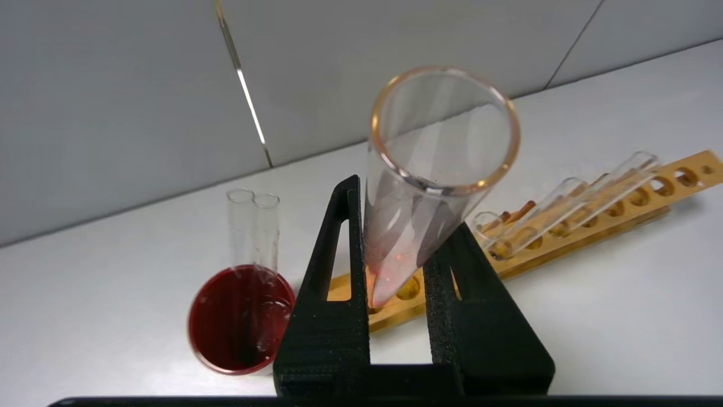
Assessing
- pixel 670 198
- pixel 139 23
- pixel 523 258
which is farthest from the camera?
pixel 670 198

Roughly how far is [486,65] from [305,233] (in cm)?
28.2

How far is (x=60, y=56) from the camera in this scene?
0.833 ft

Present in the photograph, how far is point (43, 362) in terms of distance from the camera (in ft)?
1.124

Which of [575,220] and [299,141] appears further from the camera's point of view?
[299,141]

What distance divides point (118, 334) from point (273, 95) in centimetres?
27.8

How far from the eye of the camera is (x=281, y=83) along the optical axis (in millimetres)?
338

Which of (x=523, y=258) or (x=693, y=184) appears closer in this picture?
(x=523, y=258)

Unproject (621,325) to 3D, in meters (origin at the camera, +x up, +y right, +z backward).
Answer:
(-0.126, 0.268, -0.366)

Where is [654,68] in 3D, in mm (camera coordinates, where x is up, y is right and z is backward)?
(199, 446, -541)

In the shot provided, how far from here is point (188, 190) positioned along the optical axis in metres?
0.422

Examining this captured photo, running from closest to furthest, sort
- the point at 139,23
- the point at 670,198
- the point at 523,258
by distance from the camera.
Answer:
the point at 139,23
the point at 523,258
the point at 670,198

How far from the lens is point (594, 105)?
50.4 centimetres

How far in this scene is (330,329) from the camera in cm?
7.6

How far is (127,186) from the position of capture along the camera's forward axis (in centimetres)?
38.3

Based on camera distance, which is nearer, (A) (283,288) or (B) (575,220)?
(A) (283,288)

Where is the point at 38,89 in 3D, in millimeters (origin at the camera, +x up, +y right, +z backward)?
(83, -236, -267)

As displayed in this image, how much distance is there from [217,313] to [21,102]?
0.218m

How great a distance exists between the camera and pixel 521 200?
1.405ft

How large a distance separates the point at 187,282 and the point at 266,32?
25.9 centimetres

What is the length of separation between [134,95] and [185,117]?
0.150 ft

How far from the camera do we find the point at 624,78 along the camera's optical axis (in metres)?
0.529

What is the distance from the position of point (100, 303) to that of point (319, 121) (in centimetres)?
29.4
